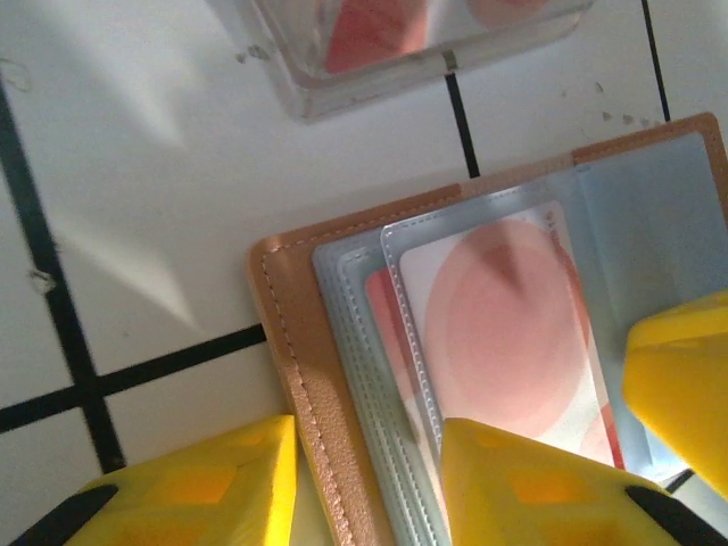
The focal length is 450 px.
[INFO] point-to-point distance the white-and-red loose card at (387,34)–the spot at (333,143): 2.5 cm
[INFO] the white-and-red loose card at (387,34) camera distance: 9.4 cm
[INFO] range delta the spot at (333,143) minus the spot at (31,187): 2.6 cm
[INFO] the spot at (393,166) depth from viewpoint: 11.0 cm
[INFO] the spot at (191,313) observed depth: 8.8 cm
